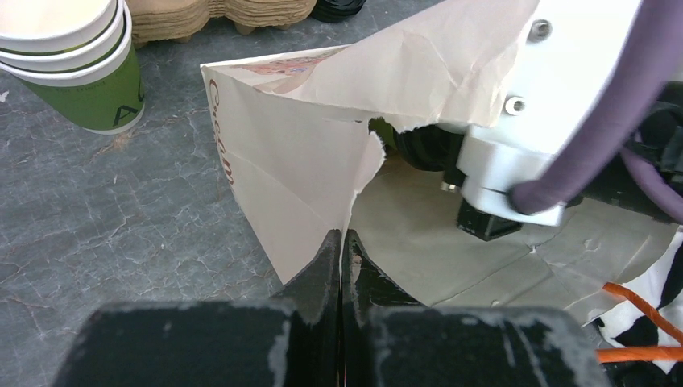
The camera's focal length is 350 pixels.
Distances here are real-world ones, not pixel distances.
- how far pixel <47, 345> from pixel <3, 264>
Reply in plain English.
- The real-world distance between pixel <47, 345> and pixel <3, 264> is approximately 7.0 centimeters.
- Which is the far one, pixel <43, 236> or pixel <512, 25>? Reply in plain English.
- Between pixel <43, 236> and pixel <512, 25>, the greater distance from the camera belongs to pixel <43, 236>.
- At what distance from the camera does pixel <11, 200> appear? Reply in plain English.
- The estimated depth of pixel <11, 200> from the camera is 27.5 centimeters.
- Camera distance of pixel <47, 345>? Reply in plain English.
- Pixel <47, 345> appears at a camera distance of 25.7 centimeters.
- So how far away from us is pixel <53, 111> in this picture? Reply in plain English.
- The depth of pixel <53, 111> is 30.1 centimeters.
